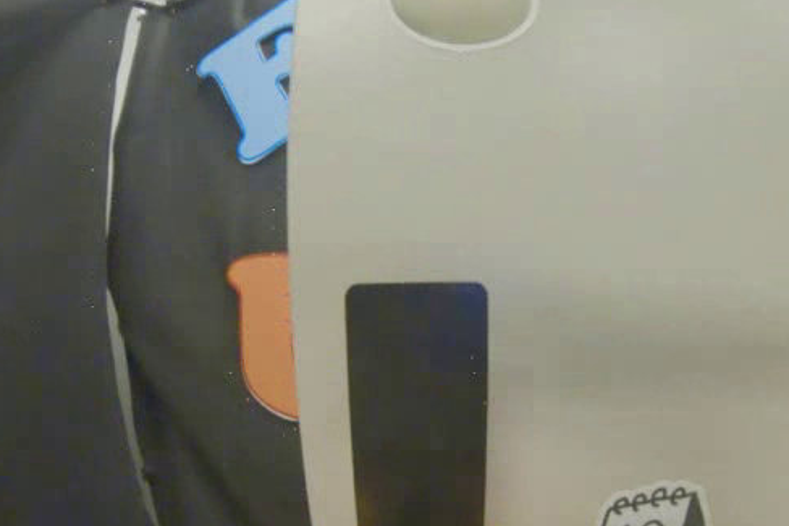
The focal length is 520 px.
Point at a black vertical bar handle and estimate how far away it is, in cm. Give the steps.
Position in the image: (414, 322)
Edges: (356, 492), (484, 492)
Size in pixels = 484 − 356 = 128 px
True size ≈ 3.4 cm
Depth = focal length × true size ÷ size in pixels = 520 × 3.4 ÷ 128 = 13.8 cm
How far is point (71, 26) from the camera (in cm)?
68.8
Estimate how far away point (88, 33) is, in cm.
73.1
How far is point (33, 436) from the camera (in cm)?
75.3
